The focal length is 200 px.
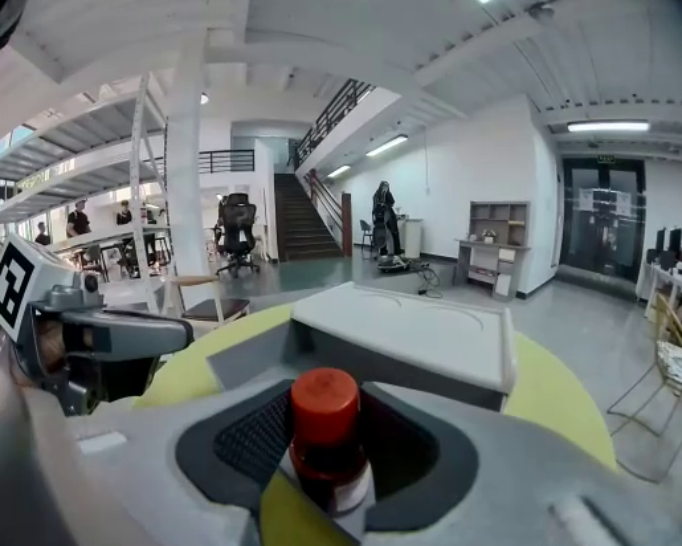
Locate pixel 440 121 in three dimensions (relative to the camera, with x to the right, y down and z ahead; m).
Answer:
(1.823, -2.765, 2.994)

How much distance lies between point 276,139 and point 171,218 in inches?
273.66

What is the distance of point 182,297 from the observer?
1440mm

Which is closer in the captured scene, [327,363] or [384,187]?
[327,363]

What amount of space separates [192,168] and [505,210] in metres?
3.660

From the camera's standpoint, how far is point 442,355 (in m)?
0.153

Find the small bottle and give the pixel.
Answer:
(327, 441)

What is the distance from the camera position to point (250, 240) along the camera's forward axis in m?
2.827

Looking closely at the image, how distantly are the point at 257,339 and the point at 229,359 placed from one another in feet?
0.128

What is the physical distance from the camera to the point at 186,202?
4.286ft

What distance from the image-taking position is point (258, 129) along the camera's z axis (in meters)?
6.114

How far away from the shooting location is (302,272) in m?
2.787

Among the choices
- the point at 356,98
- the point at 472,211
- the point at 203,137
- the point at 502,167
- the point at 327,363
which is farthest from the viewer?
the point at 203,137

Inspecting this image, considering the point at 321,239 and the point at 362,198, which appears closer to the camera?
the point at 321,239

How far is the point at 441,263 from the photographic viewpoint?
3.182 m

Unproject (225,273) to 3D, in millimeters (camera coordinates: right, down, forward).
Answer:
(-1848, -3, 2929)

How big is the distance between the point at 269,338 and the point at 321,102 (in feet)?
29.409

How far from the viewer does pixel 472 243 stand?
2.688 meters
